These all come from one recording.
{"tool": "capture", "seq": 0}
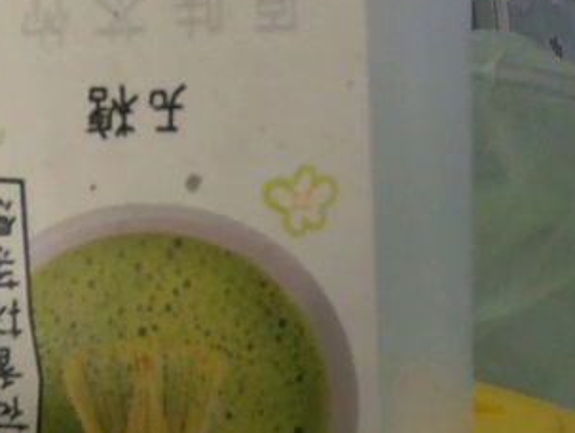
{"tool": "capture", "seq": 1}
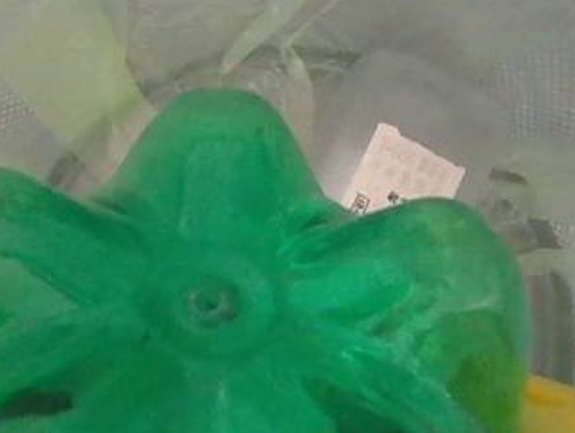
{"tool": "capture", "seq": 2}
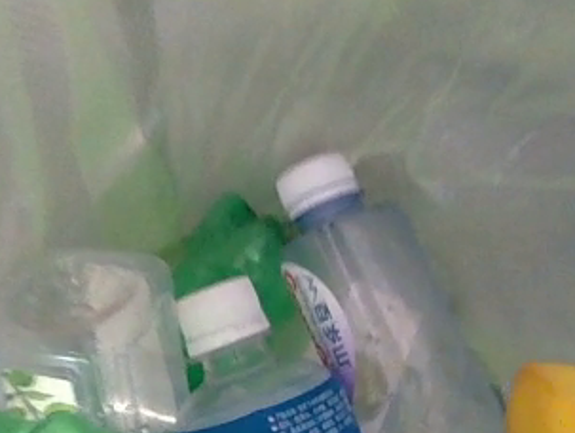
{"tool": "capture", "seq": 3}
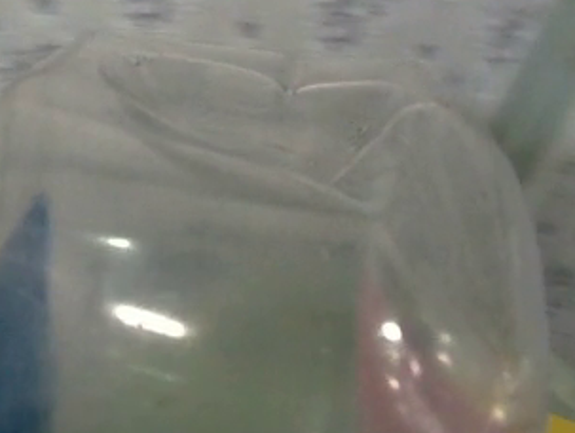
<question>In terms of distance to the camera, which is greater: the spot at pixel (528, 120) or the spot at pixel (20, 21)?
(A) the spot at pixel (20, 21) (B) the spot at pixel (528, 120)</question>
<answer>(B) the spot at pixel (528, 120)</answer>
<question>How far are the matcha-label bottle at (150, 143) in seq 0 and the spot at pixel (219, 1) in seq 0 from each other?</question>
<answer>0.013m.</answer>
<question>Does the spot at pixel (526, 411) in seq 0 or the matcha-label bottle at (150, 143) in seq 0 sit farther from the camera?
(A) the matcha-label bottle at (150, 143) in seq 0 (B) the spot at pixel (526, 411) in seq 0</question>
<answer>(B) the spot at pixel (526, 411) in seq 0</answer>
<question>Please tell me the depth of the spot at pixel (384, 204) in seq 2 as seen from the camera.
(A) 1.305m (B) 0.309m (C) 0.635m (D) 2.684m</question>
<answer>(B) 0.309m</answer>
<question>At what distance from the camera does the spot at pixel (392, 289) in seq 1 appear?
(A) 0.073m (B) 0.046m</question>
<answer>(A) 0.073m</answer>
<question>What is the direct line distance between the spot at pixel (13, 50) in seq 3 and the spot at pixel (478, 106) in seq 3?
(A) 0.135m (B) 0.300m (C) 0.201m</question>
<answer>(B) 0.300m</answer>
